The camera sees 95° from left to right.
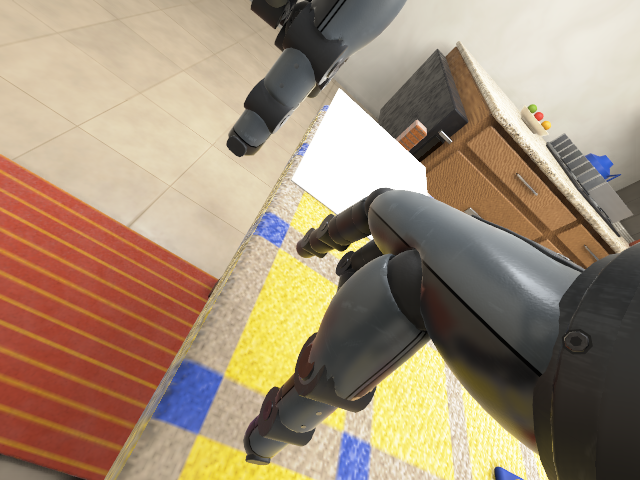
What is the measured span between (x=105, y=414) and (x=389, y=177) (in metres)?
0.885

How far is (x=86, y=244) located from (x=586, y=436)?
112.1 centimetres

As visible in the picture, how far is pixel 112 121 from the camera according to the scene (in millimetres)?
1165

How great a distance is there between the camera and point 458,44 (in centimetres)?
227.4

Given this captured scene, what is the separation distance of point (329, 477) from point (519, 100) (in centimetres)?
332.3

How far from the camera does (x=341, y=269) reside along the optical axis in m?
0.177

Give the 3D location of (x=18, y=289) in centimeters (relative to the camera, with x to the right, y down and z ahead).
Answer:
(-76.3, 12.5, 74.5)

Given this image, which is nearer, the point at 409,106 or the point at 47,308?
the point at 47,308

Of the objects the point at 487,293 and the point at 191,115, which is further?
the point at 191,115

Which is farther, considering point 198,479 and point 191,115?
point 191,115

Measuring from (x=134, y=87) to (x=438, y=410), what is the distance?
163.0cm

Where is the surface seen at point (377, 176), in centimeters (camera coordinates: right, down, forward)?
(11.3, -12.4, 57.7)

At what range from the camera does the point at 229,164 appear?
143.4cm

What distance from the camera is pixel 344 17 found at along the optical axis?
11.9cm

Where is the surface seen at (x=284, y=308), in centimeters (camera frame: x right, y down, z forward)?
(-3.6, 7.0, 30.1)

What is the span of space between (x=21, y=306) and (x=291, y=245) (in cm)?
82.2

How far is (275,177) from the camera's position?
1593 millimetres

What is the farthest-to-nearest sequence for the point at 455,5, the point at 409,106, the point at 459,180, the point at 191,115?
1. the point at 455,5
2. the point at 409,106
3. the point at 459,180
4. the point at 191,115

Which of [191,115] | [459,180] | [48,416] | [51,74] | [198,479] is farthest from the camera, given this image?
[459,180]

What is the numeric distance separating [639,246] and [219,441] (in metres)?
0.251

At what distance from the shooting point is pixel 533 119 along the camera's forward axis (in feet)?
6.266

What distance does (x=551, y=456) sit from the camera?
5.1cm

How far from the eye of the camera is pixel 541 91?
8.411 feet
